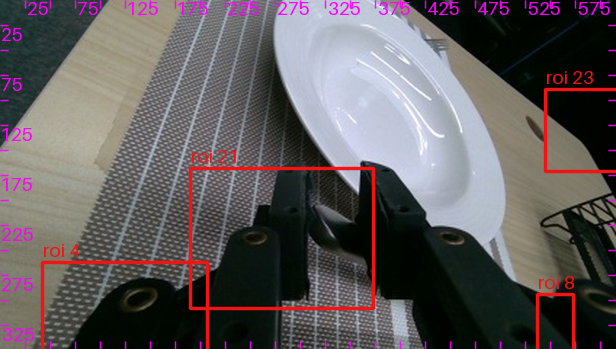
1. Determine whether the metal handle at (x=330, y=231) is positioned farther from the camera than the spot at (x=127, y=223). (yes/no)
no
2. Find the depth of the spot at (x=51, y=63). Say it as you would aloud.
seventy-three centimetres
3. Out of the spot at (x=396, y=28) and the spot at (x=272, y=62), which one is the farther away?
the spot at (x=396, y=28)
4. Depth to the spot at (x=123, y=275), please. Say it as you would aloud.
eleven centimetres
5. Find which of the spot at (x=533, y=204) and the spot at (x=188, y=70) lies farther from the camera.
the spot at (x=533, y=204)
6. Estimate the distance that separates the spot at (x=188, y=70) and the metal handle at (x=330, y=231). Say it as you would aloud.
thirteen centimetres
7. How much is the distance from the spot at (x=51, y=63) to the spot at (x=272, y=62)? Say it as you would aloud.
seventy-nine centimetres
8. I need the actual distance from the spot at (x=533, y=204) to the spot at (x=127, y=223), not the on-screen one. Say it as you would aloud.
forty centimetres
